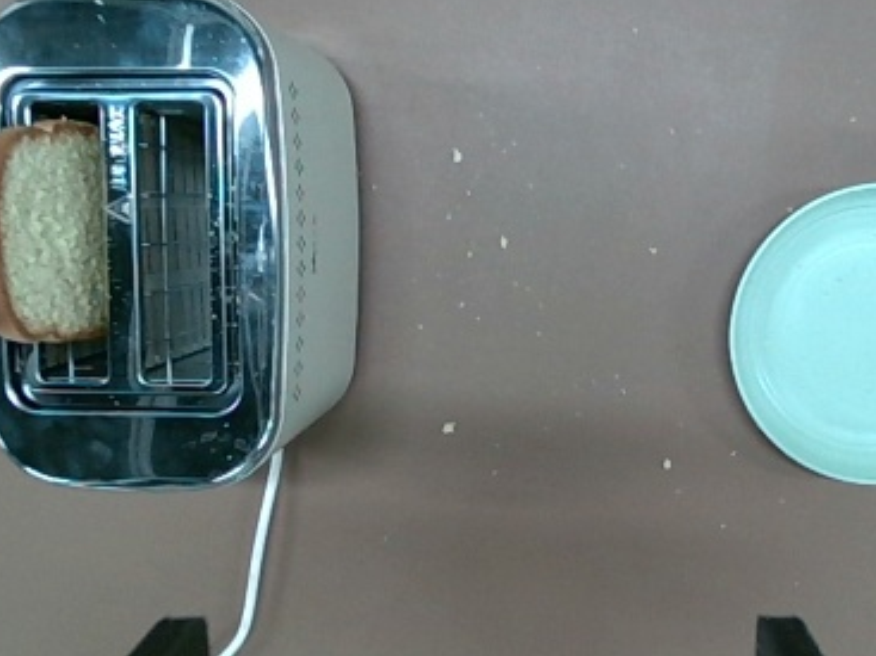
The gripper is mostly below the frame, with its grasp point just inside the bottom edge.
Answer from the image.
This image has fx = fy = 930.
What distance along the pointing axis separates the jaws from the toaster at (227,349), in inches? 11.2
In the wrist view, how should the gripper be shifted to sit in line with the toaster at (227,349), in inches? left by 5.6, up by 0.3
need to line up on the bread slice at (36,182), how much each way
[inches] left by 8.8, up by 3.4
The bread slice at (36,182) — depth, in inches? 16.6
